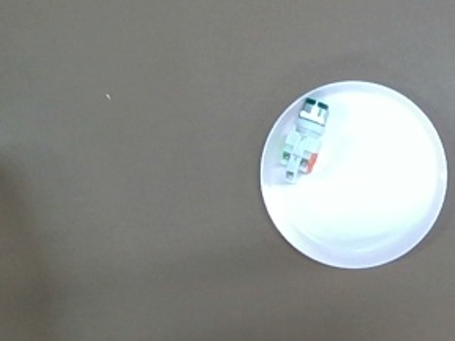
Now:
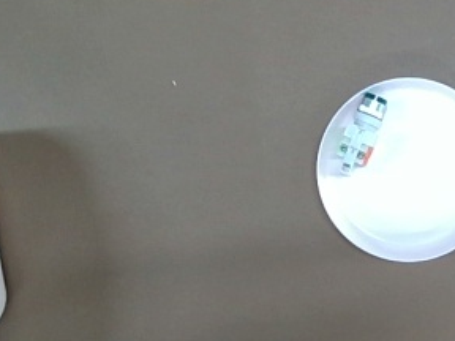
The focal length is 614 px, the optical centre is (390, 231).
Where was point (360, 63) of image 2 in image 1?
[299, 69]
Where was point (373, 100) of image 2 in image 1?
[314, 105]
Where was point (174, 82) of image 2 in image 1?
[108, 96]
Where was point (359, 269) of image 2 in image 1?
[310, 278]
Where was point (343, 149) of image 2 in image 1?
[286, 156]
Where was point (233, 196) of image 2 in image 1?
[175, 210]
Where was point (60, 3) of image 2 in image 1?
out of view
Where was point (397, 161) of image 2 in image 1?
[342, 167]
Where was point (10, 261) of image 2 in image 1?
out of view
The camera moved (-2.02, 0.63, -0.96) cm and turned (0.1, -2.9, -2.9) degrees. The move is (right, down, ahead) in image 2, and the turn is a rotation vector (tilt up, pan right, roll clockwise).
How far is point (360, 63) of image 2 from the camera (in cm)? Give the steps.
Same point in image 1: (299, 69)
Lens distortion: small
With the camera's turn undone = (299, 69) rotated by (-0.1, 2.9, 2.9) degrees = (339, 68)
Parallax in x = 339 - 360 = -21 px
Pixels from centre = 339 - 390 = -51 px
Depth = (focal length * move right - pixels from centre * move ahead) / parallax = (614 * (-2.02) - (-51) * (-0.96)) / (-21) = (-1240.28 - 48.96) / (-21) = -1289.24 / (-21) = 61.4 cm
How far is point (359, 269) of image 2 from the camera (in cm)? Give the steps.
Same point in image 1: (310, 278)
Lens distortion: small
With the camera's turn undone = (310, 278) rotated by (-0.1, 2.9, 2.9) degrees = (339, 276)
Parallax in x = 339 - 359 = -20 px
Pixels from centre = 339 - 390 = -51 px
Depth = (focal length * move right - pixels from centre * move ahead) / parallax = (614 * (-2.02) - (-51) * (-0.96)) / (-20) = (-1240.28 - 48.96) / (-20) = -1289.24 / (-20) = 64.5 cm
